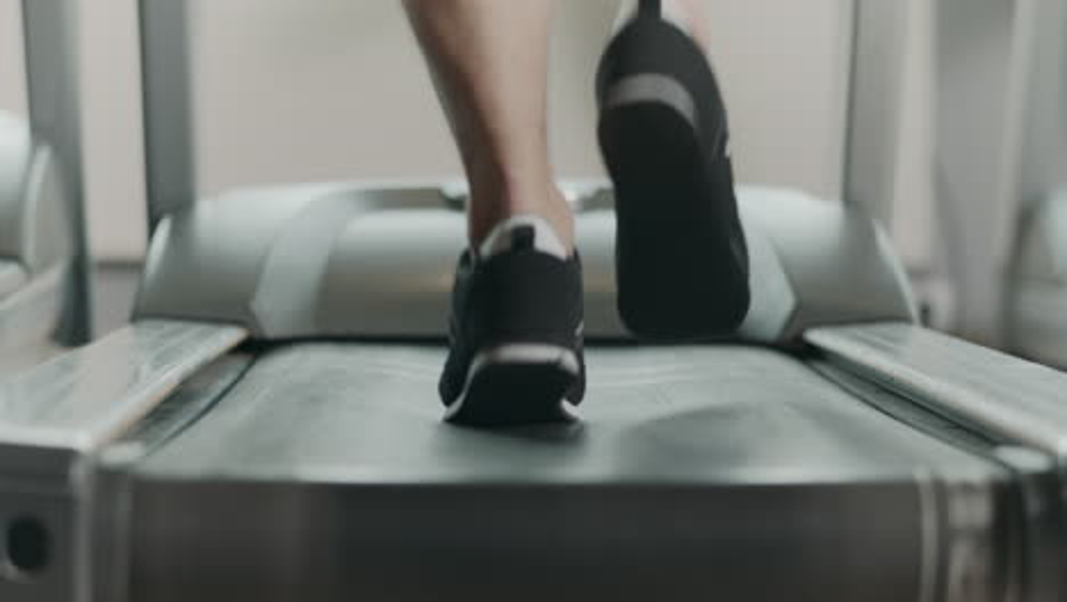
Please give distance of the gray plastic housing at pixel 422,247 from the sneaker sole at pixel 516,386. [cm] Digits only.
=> 66.2
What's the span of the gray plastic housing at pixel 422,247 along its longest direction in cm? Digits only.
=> 73.9
